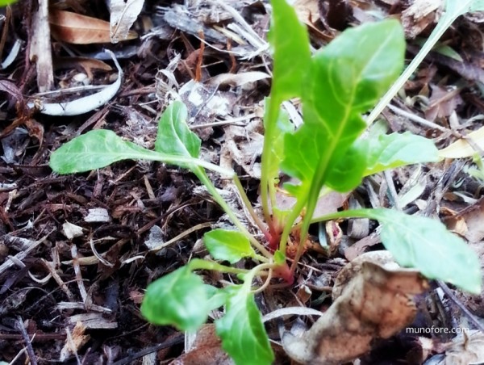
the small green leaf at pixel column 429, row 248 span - 4.8 cm.
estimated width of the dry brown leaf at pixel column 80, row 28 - 1.6 cm.
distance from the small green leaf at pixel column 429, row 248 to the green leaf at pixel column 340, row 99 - 6.1 cm.
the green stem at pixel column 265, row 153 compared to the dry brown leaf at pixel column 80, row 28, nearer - The green stem.
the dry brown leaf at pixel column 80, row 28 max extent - 4.8 cm.
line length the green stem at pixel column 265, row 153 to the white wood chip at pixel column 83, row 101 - 12.9 cm.
